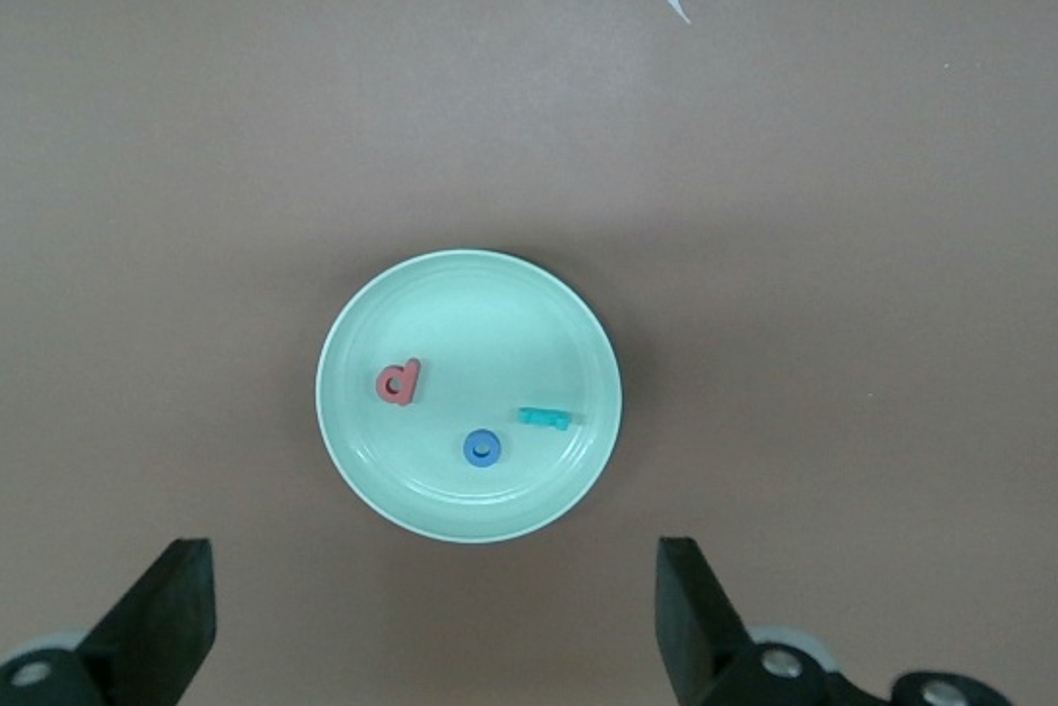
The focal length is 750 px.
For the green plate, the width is 0.20 meters.
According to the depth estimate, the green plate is 0.50 meters from the camera.
